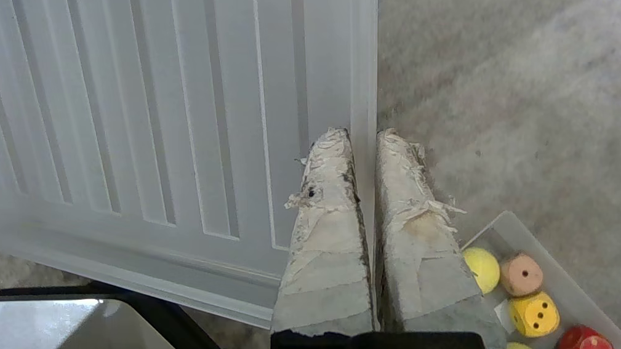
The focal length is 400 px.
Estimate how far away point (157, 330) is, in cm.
35.7
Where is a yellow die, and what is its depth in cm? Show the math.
Location: (534, 314)
Opposite edges: (512, 321), (557, 309)
Size in the image = sqrt((557 - 512)^2 + (321 - 309)^2) = 47 px
True size: about 5.8 cm
Distance = focal length * true size / size in the image = 400 * 5.8 / 47 = 49.4 cm
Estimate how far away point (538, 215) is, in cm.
59.8
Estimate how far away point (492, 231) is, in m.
0.574
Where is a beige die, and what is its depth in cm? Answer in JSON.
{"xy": [521, 274], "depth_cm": 52.9}
